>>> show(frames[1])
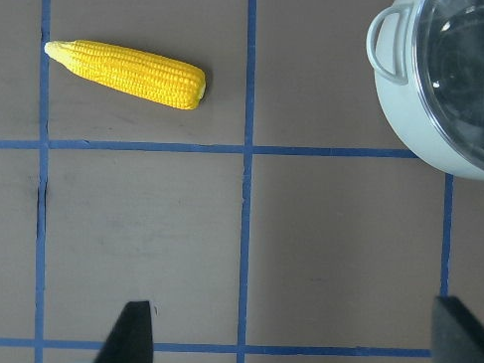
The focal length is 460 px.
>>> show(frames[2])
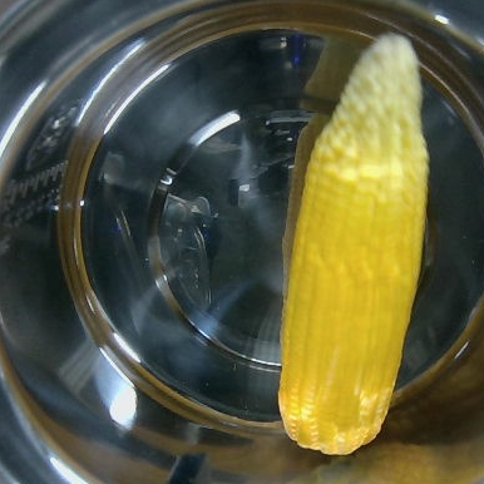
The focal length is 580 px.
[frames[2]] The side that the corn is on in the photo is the right.
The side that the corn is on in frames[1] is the left.
